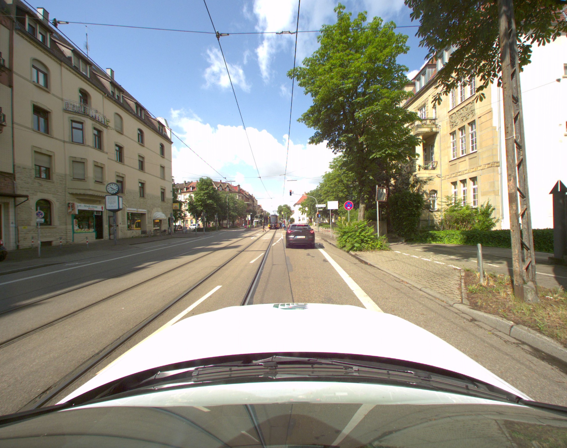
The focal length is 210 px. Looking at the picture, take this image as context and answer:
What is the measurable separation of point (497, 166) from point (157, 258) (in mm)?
21095

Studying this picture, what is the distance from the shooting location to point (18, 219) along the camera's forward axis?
1439cm

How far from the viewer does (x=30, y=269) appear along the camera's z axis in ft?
30.1

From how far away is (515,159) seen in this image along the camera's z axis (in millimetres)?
3680

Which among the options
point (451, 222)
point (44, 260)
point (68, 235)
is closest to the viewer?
point (44, 260)

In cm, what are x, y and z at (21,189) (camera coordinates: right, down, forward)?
(-1838, -229, 1469)

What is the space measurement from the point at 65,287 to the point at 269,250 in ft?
26.2

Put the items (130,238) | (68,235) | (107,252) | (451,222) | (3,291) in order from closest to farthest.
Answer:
(3,291), (107,252), (451,222), (68,235), (130,238)

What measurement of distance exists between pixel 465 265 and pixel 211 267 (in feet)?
27.6

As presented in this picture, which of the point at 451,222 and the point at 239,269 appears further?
the point at 451,222

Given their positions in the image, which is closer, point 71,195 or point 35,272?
point 35,272

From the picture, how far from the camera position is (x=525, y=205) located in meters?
3.65

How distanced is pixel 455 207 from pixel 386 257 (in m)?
11.0

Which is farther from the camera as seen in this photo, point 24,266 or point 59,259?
point 59,259

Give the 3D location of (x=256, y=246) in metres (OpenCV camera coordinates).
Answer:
(-2.07, 1.55, 14.01)

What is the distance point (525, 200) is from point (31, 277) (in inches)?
522

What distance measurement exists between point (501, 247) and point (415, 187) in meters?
8.78

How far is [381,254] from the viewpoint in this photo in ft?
32.2

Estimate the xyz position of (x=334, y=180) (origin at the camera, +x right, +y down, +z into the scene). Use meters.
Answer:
(8.28, -7.30, 37.24)

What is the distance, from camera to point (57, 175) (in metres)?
17.1

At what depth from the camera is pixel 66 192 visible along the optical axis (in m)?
17.7

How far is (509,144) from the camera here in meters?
3.71

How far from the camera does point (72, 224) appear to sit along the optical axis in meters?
18.1
